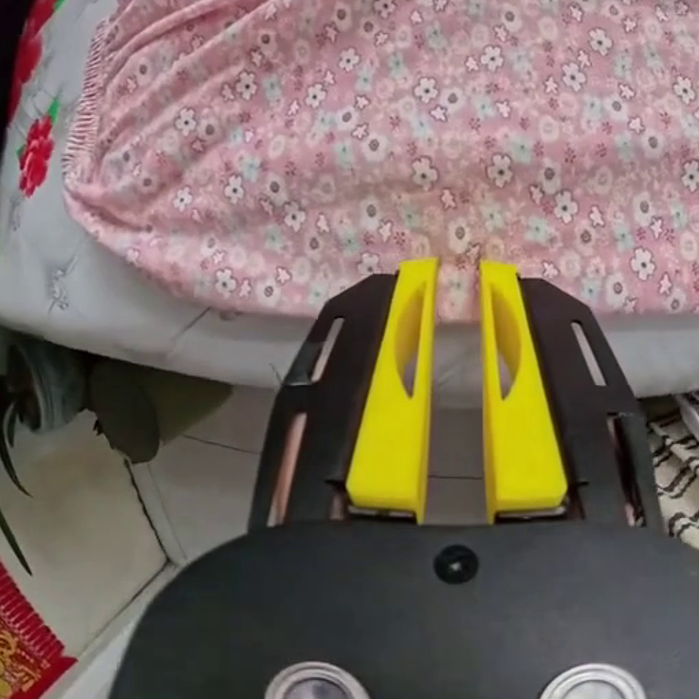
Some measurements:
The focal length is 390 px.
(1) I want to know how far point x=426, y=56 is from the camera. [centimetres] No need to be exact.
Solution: 13
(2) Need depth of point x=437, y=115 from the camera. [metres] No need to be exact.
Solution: 0.13
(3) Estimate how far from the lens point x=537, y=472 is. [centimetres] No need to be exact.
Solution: 6
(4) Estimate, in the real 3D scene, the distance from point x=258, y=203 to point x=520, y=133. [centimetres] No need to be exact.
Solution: 12
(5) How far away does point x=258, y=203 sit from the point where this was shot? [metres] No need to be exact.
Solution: 0.17
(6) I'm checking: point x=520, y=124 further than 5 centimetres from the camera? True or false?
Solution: True
